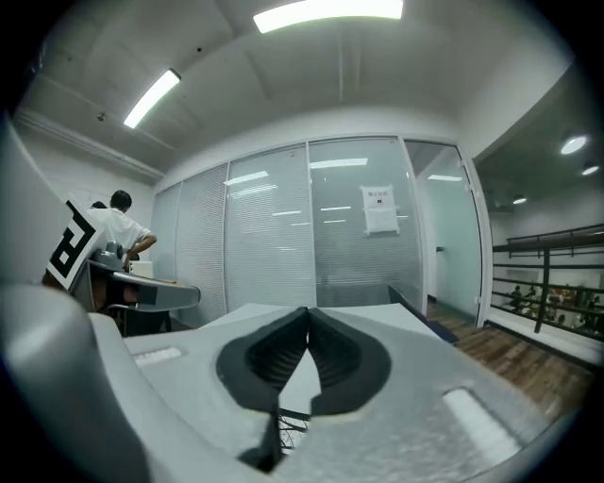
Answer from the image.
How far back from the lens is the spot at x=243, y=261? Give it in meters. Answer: 1.678 m
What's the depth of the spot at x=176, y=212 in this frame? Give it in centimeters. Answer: 204.1 cm
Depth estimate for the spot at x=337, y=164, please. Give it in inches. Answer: 60.9 in
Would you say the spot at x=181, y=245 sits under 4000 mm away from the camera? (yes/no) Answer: Yes
